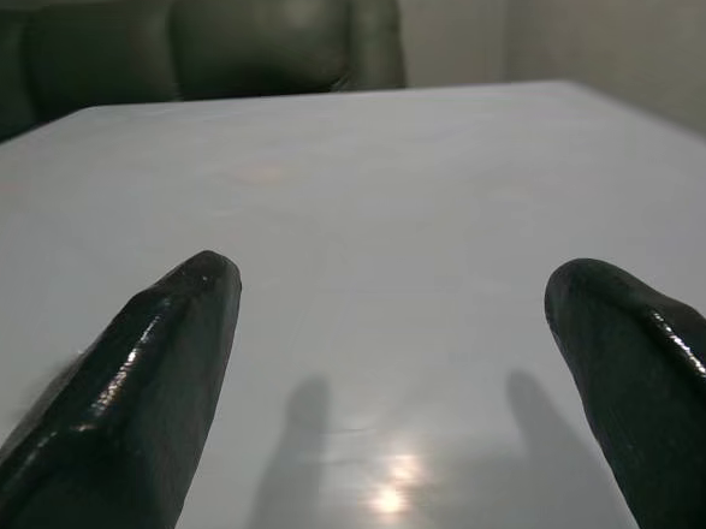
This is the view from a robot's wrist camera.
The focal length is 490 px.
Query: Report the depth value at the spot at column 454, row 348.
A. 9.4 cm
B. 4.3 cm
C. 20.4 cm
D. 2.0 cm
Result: C
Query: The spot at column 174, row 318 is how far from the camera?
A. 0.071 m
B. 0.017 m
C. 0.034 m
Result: A
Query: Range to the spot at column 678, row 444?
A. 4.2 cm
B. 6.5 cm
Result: B
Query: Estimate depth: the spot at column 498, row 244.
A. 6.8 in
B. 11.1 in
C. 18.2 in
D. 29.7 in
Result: B
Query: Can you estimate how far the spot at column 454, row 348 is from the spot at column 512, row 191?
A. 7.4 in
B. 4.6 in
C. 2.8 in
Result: A
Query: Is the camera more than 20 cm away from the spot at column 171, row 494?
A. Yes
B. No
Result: B
